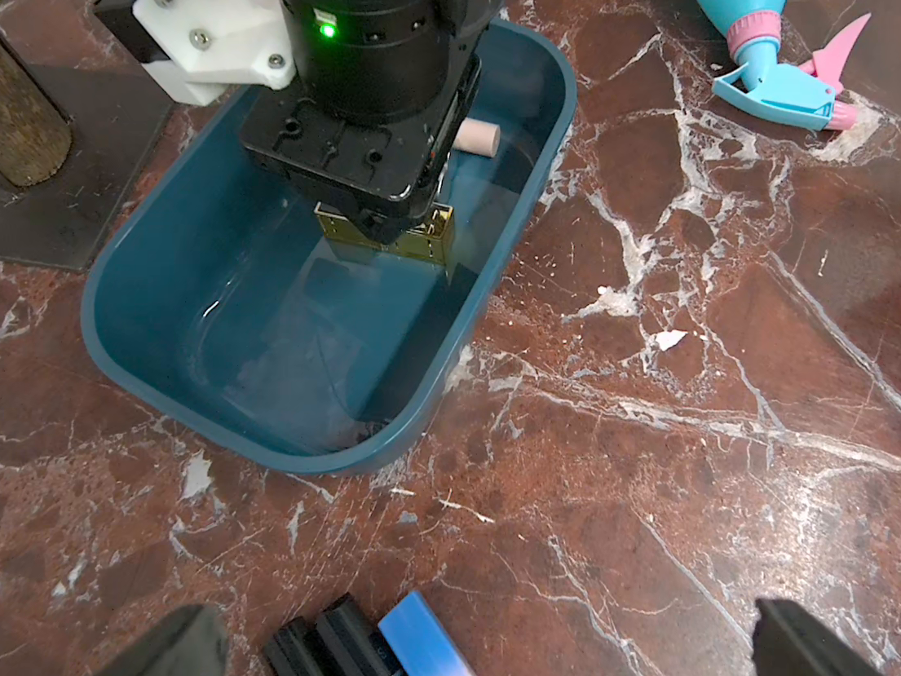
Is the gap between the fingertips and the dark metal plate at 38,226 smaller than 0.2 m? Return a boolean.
False

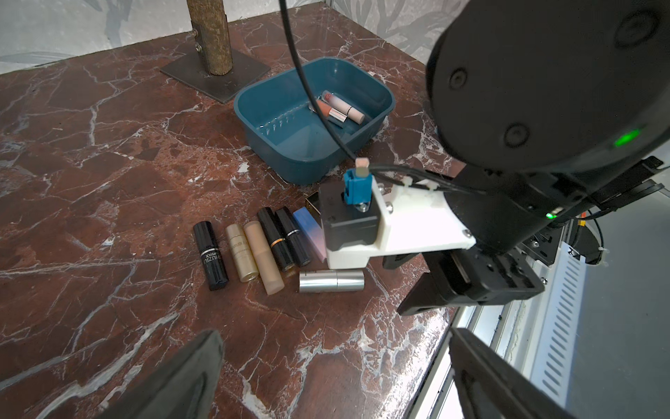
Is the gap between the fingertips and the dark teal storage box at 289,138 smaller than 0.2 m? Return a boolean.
False

